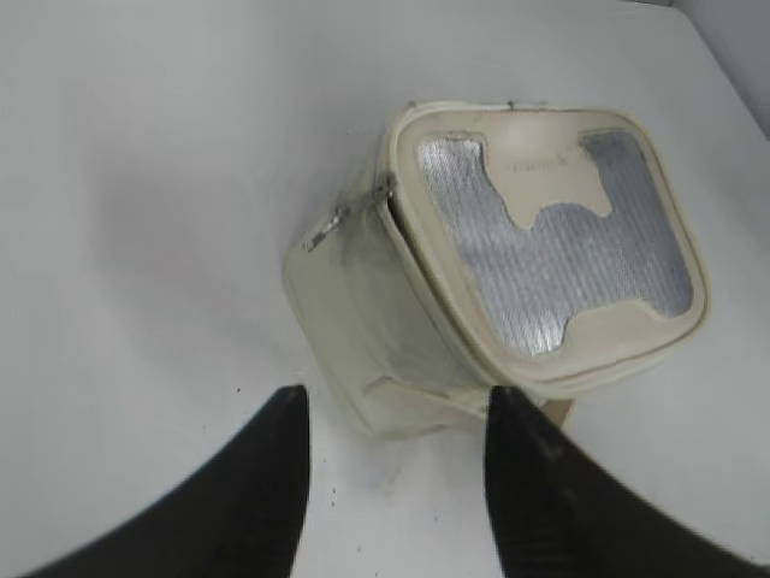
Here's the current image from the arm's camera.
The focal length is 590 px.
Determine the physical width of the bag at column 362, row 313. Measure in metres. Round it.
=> 0.15 metres, roughly.
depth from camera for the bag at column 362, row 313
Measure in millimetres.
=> The depth is 293 millimetres.
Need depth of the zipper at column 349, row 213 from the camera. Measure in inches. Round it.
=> Close to 11 inches.
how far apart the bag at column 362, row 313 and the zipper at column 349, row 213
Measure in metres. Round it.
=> I'd say 0.05 metres.
